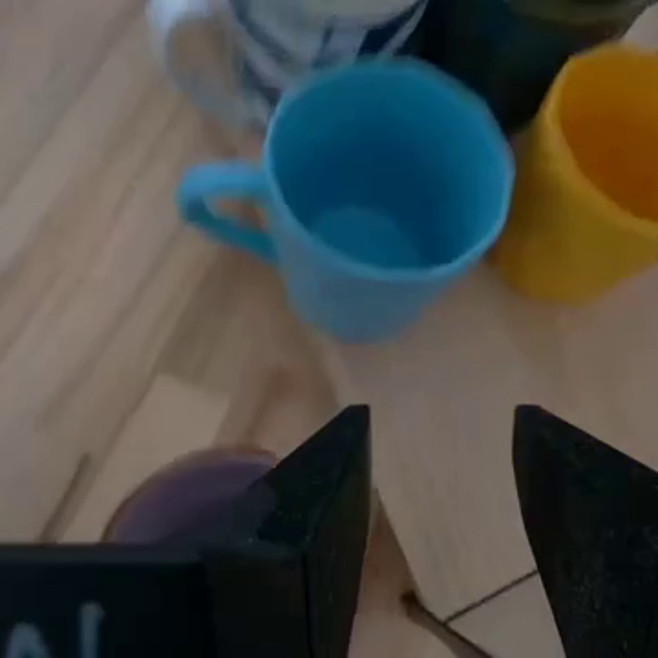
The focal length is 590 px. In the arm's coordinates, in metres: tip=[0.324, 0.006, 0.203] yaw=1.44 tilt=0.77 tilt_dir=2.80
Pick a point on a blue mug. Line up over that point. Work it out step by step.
Blue mug: at (384, 191)
Spot straight below the gripper: (339, 530)
Offset right in the picture ≈ 0.007 m
Offset up in the picture ≈ 0.144 m
Picture right, in the arm's axes = (cos(yaw), sin(yaw)) = (cos(1.44), sin(1.44)) = (0.130, 0.991)
Picture up, in the arm's axes = (-sin(yaw), cos(yaw)) = (-0.991, 0.130)
Move = offset right * picture right + offset up * picture up = 0.007 * (0.130, 0.991) + 0.144 * (-0.991, 0.130) = (-0.142, 0.026) m
Goal = tip + move = (0.324, 0.006) + (-0.142, 0.026) = (0.182, 0.032) m
Length of the move = sqrt((-0.142)^2 + 0.026^2) = 0.144 m
Already lined up (within 0.02 m)? 0.144 >= 0.02, so no
